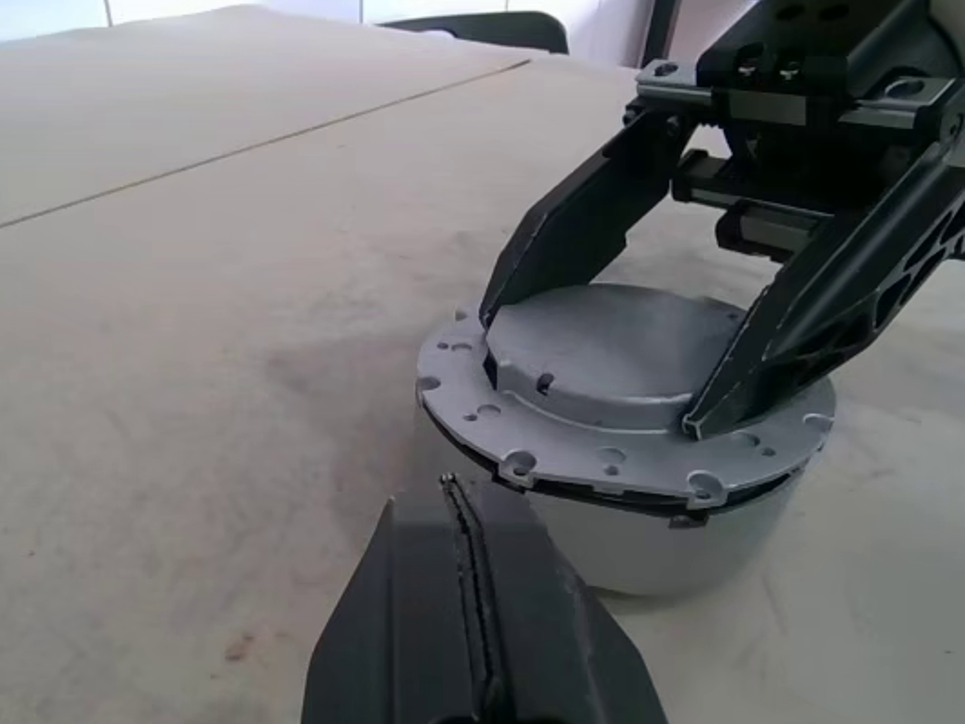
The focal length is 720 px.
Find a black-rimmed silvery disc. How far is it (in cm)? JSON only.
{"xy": [563, 401], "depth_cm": 15.0}
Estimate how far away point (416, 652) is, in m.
0.061
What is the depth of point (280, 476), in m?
0.185
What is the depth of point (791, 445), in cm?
14.2
